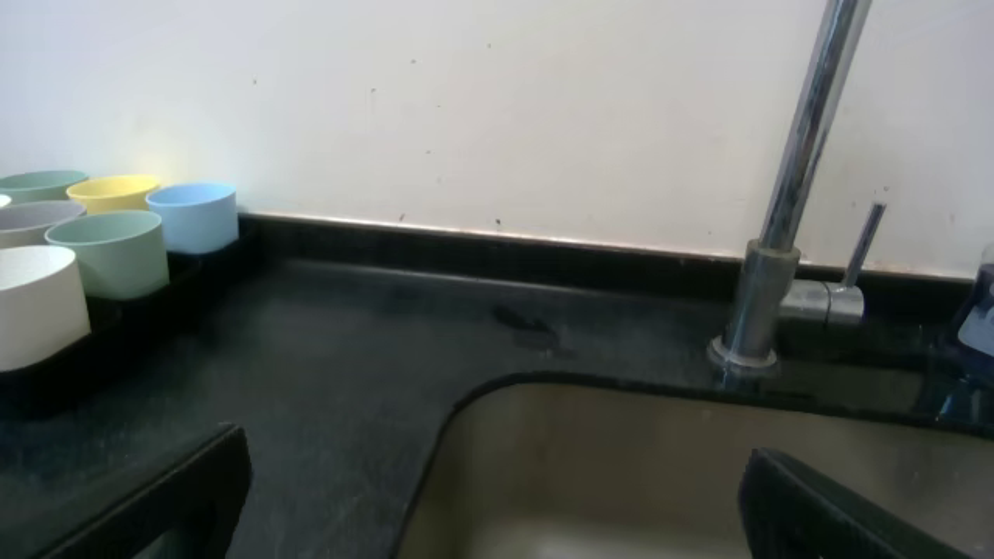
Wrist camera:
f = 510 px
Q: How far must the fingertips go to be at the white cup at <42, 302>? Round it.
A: around 15 inches
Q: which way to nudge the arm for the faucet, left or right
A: right
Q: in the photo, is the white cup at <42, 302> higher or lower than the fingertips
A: higher
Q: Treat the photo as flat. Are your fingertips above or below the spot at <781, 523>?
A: above
